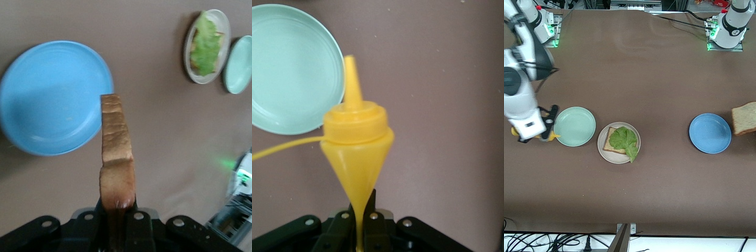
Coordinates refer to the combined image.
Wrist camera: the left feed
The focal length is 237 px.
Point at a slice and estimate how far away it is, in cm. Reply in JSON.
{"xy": [115, 160], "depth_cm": 13.5}
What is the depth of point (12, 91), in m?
0.355
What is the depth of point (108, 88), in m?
0.459
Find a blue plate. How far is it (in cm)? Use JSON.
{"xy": [52, 95], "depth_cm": 40.3}
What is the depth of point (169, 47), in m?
0.571
